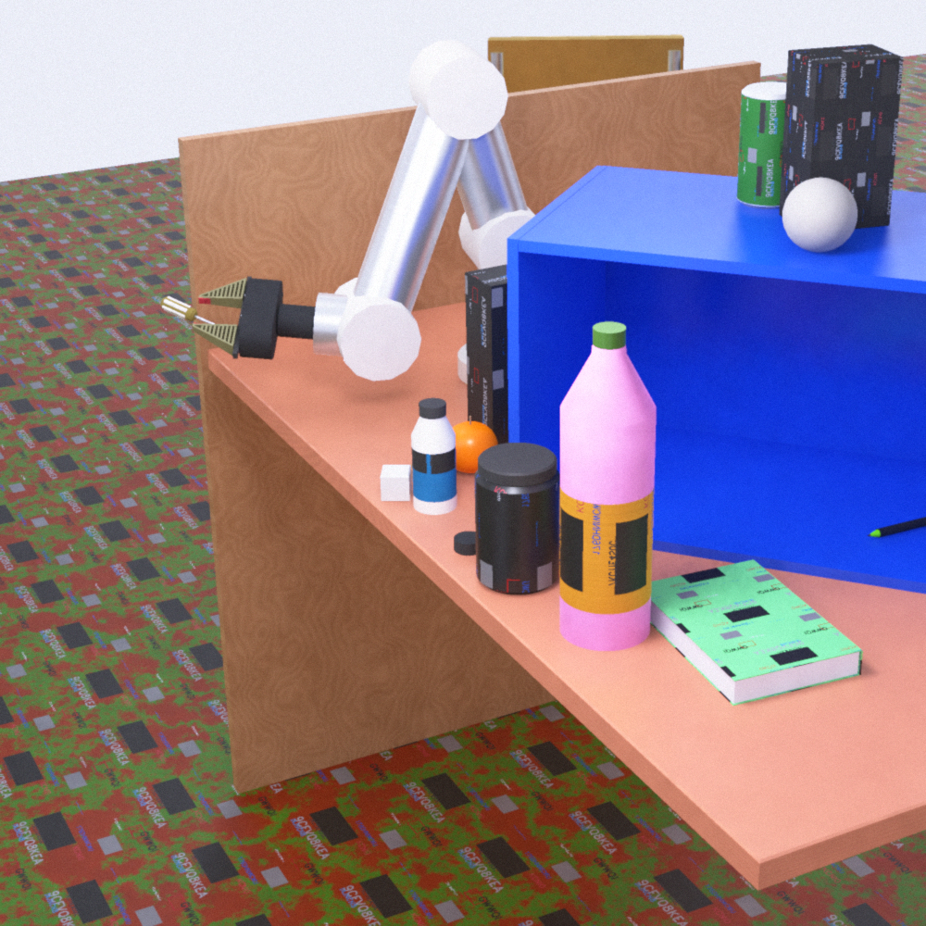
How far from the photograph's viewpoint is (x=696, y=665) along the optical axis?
1.657 metres

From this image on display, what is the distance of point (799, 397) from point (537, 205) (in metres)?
0.682

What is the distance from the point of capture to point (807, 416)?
2.071 m

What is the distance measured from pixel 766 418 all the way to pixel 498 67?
6.303 feet

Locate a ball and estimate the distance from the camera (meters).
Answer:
[819, 215], 1.695 meters

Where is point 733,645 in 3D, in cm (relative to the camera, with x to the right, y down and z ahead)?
(25.0, 16.9, 164.2)

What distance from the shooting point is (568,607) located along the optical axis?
1693 mm

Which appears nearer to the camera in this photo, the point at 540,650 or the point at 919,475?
the point at 540,650

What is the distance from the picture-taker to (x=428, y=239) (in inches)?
85.37

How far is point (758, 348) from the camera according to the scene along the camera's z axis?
2.061 m

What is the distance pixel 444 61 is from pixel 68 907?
1288 millimetres

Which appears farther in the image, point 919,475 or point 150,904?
point 150,904

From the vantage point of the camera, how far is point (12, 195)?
5870 millimetres

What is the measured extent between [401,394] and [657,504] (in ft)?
1.525

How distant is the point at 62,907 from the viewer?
8.222 feet

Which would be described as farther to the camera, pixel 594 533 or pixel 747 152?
pixel 747 152

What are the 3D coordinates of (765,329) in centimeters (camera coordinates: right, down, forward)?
(34.9, -15.4, 204.8)

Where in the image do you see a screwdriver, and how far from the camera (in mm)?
(181,309), 2200 mm

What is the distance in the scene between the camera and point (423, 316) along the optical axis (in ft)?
8.391
